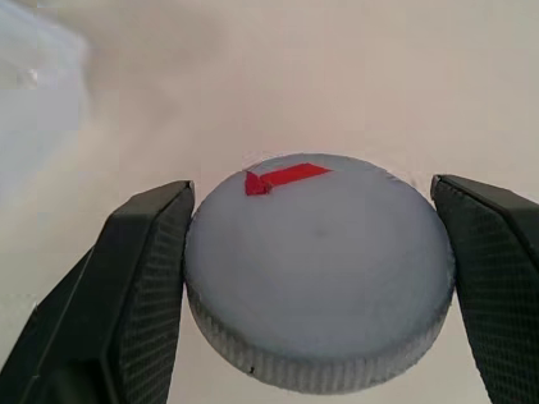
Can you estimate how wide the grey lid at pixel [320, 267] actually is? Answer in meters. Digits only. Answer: 0.047
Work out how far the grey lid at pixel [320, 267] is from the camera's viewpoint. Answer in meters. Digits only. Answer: 0.085
